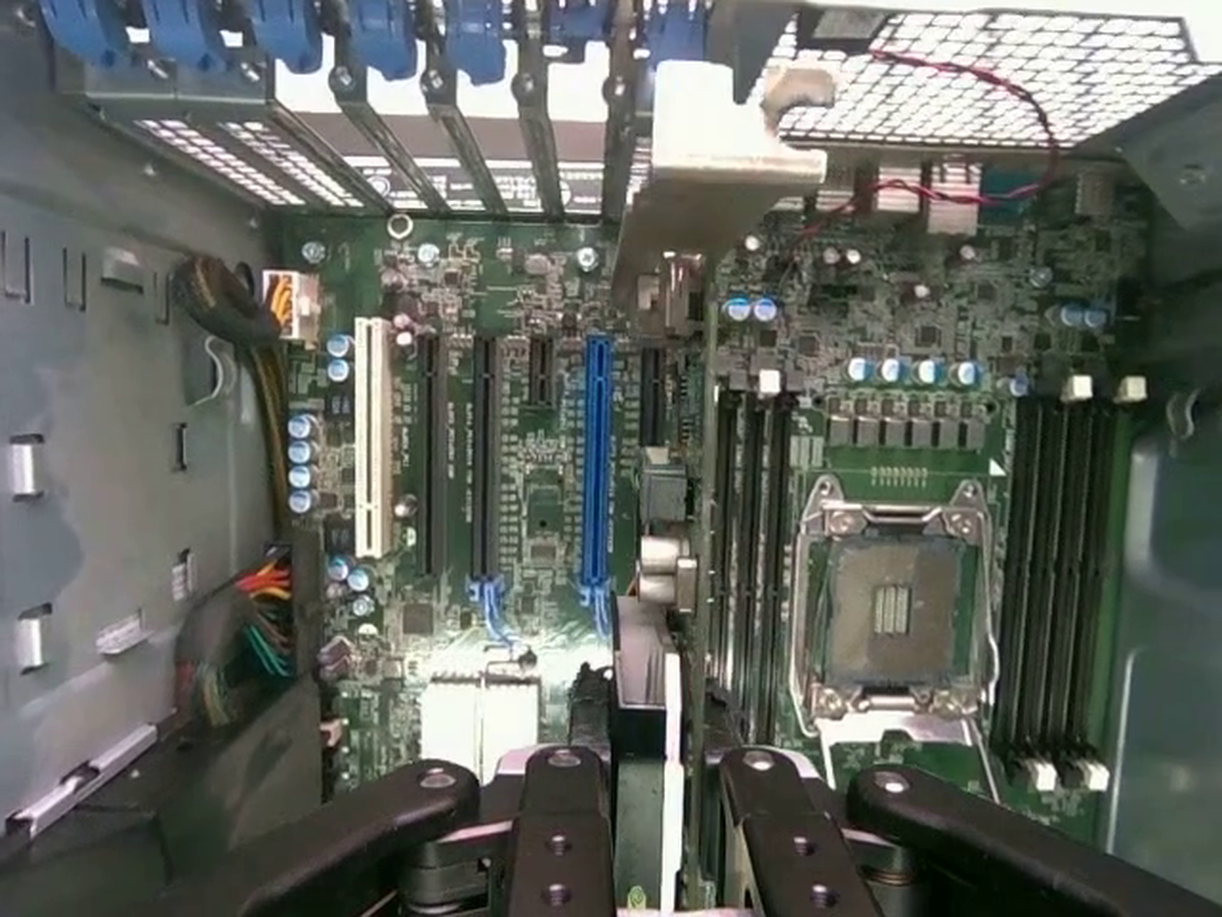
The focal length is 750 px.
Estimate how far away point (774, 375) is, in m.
0.263
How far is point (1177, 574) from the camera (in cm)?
26.7
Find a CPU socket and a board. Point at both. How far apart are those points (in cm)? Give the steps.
CPU socket: at (886, 610), depth ≈ 29.1 cm
Board: at (898, 383), depth ≈ 28.2 cm
Gap across the image ≈ 8.7 cm
Depth gap = 29.1 - 28.2 = 0.9 cm
Distance = √(gap across the image² + depth gap²) = √(8.7² + 0.9²) = 8.7 cm
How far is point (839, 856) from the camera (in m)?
0.081
